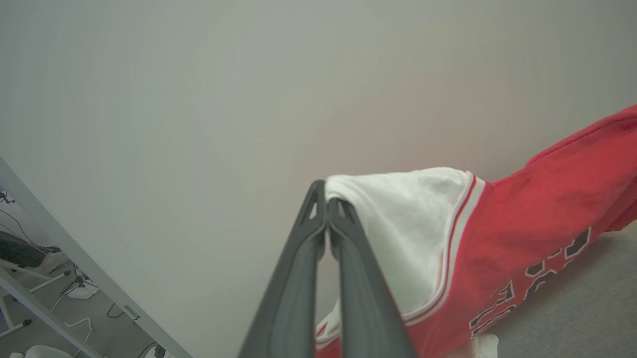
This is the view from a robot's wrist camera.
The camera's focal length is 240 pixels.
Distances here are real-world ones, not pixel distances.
The direct distance between pixel (241, 226) and pixel (205, 298) works out to 13.5 cm.
When pixel (205, 298) and pixel (141, 47) are compared by camera distance, the farther is pixel (205, 298).
Measured in 3D, the distance from pixel (145, 99) to pixel (141, 47) is 4.8 cm.
